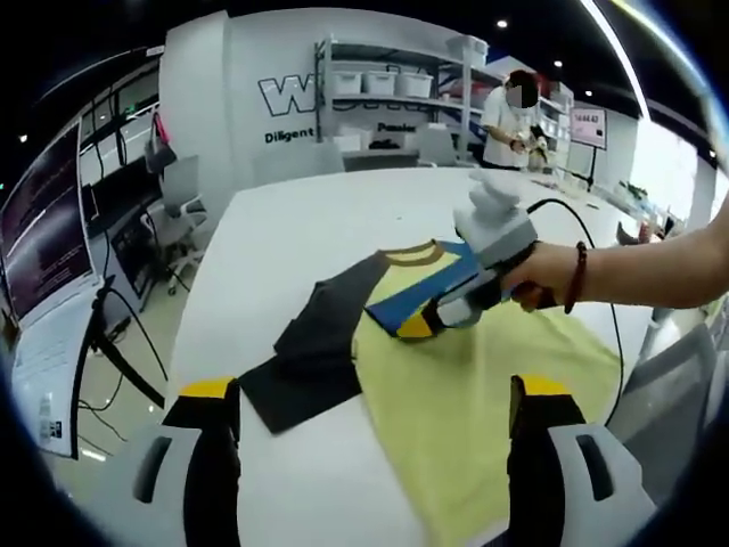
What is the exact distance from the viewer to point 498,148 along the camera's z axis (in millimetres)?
1338

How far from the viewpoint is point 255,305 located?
0.34 m

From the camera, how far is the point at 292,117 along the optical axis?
209.7cm

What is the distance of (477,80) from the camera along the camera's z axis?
2.26 metres

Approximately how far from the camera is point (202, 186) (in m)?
1.93

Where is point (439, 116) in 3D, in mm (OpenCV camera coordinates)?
(921, -2086, 2638)

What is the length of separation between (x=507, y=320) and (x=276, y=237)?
490 mm

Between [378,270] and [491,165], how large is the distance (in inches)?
61.87

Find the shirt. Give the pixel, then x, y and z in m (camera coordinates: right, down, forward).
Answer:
[490, 377], at (0.138, 0.119, 0.233)

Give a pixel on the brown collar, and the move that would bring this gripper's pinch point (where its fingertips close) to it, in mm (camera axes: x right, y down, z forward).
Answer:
(412, 253), offset (83, -88, 322)

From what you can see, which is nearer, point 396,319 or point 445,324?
point 445,324

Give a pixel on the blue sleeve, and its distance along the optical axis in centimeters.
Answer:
[416,296], 34.6 centimeters

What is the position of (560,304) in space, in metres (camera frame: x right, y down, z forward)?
(0.191, 0.031, 0.185)

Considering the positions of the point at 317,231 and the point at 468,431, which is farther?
the point at 317,231

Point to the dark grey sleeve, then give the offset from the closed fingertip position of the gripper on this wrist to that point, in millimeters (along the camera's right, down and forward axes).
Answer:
(301, 358), offset (-76, 47, 134)

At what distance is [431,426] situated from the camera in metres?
0.20

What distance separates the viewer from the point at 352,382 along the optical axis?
24.1cm

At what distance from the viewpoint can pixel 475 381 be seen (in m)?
0.23

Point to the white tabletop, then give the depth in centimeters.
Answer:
(285,229), 55.0 centimeters

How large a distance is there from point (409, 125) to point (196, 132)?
8.116 feet

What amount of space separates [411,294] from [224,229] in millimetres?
541

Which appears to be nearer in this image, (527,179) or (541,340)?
(541,340)
